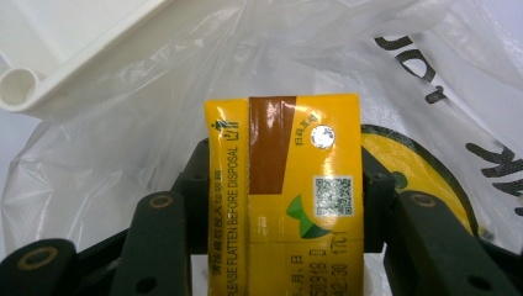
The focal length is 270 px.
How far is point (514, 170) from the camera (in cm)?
15.7
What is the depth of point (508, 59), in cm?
11.5
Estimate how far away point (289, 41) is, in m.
0.172
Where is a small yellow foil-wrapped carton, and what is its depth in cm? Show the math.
Pixel: (285, 199)
Edges: (210, 197), (362, 194)
Size in pixels = √((362 - 210)² + (197 - 194)²) = 152 px
Actual size ≈ 4.3 cm
Distance from the camera = focal length · actual size / size in pixels = 270 · 4.3 / 152 = 7.6 cm
